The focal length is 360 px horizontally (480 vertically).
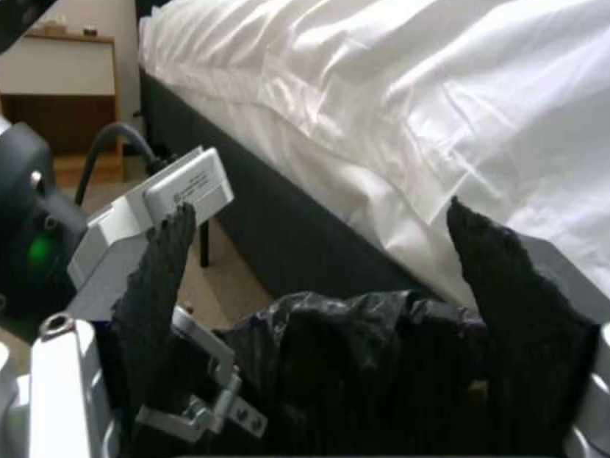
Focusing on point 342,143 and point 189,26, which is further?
point 189,26

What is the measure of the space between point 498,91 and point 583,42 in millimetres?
43

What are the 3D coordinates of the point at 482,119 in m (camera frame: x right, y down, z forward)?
(0.112, -0.052, 0.226)

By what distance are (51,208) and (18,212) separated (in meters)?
0.01

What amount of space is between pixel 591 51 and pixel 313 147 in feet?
0.87

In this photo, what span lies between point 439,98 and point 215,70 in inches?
21.28

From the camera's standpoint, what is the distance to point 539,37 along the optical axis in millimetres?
205

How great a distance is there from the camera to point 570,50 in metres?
0.19

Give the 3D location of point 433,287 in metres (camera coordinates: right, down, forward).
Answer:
(0.103, 0.035, 0.288)

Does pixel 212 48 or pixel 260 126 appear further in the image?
pixel 212 48

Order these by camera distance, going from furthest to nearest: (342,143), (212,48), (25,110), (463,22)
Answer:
1. (25,110)
2. (212,48)
3. (342,143)
4. (463,22)

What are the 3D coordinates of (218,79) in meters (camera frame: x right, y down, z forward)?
(-0.170, -0.221, 0.692)

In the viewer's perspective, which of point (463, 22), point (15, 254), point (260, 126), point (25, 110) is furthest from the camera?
point (25, 110)

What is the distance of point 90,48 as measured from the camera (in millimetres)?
1202

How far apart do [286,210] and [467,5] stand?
317 mm

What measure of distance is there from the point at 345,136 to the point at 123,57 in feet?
5.04

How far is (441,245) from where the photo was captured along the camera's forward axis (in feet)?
0.83

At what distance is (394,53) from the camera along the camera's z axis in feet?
0.98

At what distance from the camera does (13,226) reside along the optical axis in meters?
0.16

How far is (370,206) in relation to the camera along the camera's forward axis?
1.127 ft

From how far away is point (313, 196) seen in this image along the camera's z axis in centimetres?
45.3

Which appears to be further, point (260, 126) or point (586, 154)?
point (260, 126)

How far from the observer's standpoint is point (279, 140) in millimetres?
495
